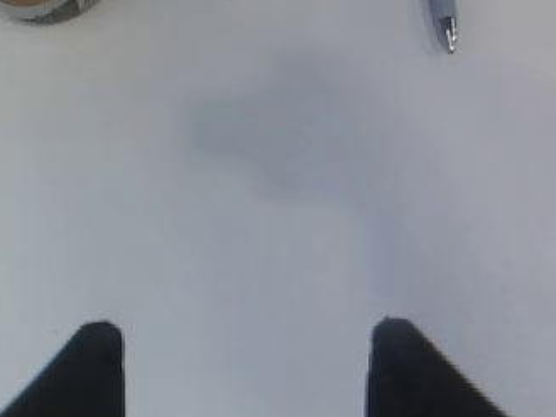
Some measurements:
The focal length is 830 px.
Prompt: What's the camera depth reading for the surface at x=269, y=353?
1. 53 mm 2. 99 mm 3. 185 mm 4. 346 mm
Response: 4. 346 mm

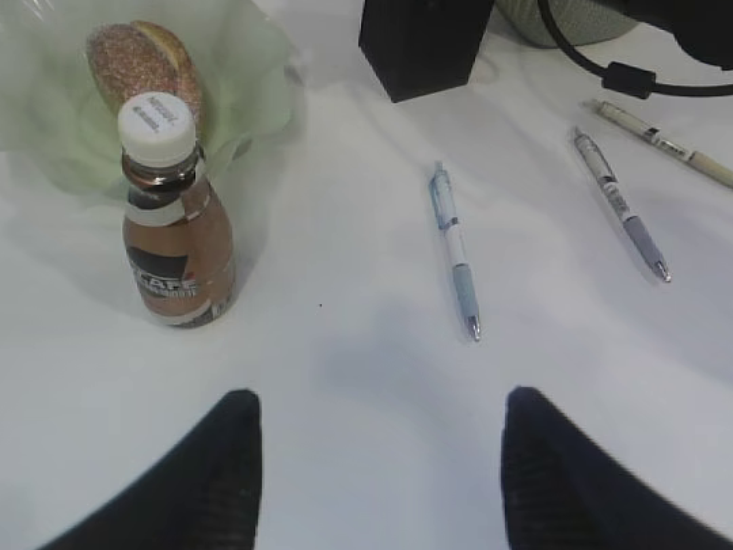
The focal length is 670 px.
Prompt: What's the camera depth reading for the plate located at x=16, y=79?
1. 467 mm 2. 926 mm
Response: 1. 467 mm

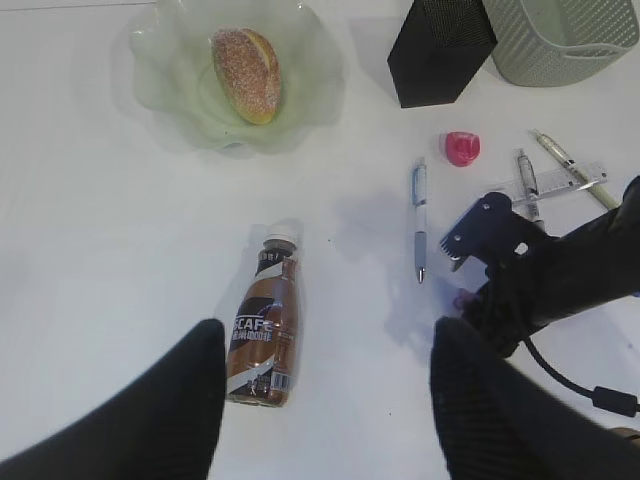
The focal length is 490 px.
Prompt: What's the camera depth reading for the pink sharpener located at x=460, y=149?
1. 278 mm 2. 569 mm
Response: 2. 569 mm

